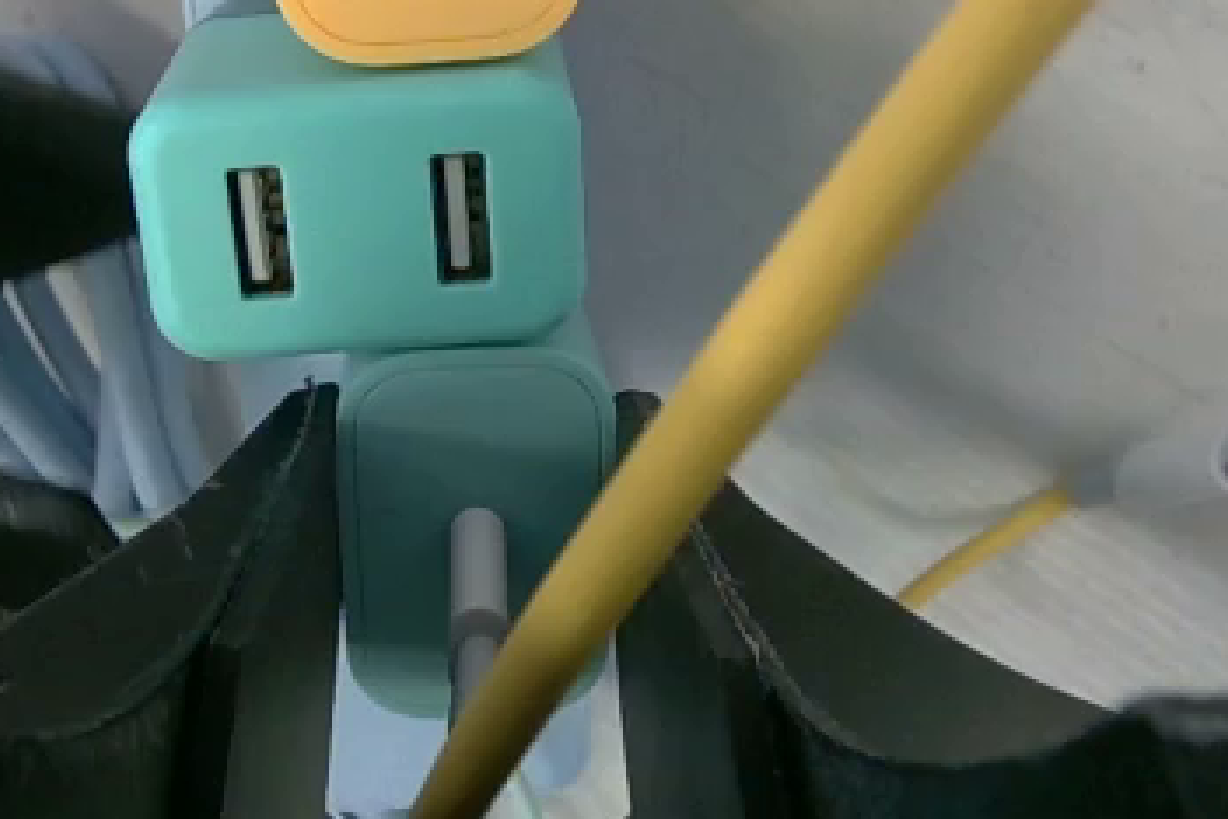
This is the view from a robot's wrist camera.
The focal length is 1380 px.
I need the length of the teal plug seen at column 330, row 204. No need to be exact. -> Maybe 4 cm.
